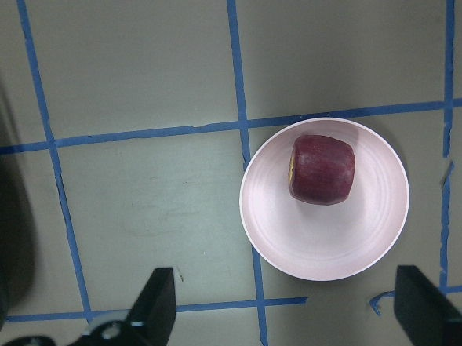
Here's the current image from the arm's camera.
Looking at this frame, how far are the fingertips from the dark red apple at <321, 168>? Roughly is fine. Answer in a sentence. The gap from the gripper tips to the dark red apple at <321, 168> is around 225 mm.
left shift needed to align gripper with the wide pink plate at <321, 244>? no
What's the distance to the wide pink plate at <321, 244> from the camera position? Roughly is fine. Answer in a sentence. In this image, the depth of the wide pink plate at <321, 244> is roughly 463 mm.
